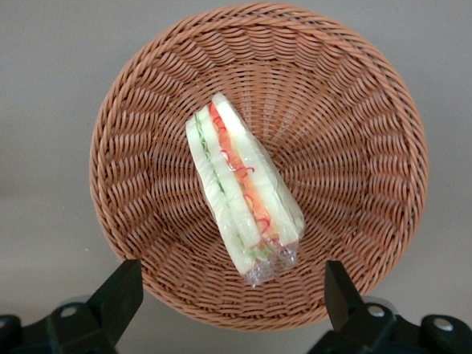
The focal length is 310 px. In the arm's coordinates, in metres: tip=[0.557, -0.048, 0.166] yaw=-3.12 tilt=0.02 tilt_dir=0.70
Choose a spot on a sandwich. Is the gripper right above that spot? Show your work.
Sandwich: at (242, 189)
Where the gripper would land: (241, 233)
Offset right in the picture ≈ 0.000 m
Offset up in the picture ≈ 0.024 m
Picture right, in the arm's axes = (cos(yaw), sin(yaw)) = (cos(-3.12), sin(-3.12)) = (-1.000, -0.022)
Picture up, in the arm's axes = (-sin(yaw), cos(yaw)) = (0.022, -1.000)
Move = offset right · picture right + offset up · picture up = 0.000 · (-1.000, -0.022) + 0.024 · (0.022, -1.000) = (0.001, -0.024) m
Target = tip + move = (0.557, -0.048) + (0.001, -0.024) = (0.558, -0.072) m
Distance to move = √(0.001² + (-0.024)²) = 0.024 m
Lined up (within 0.02 m)? 0.024 ≥ 0.02, so no
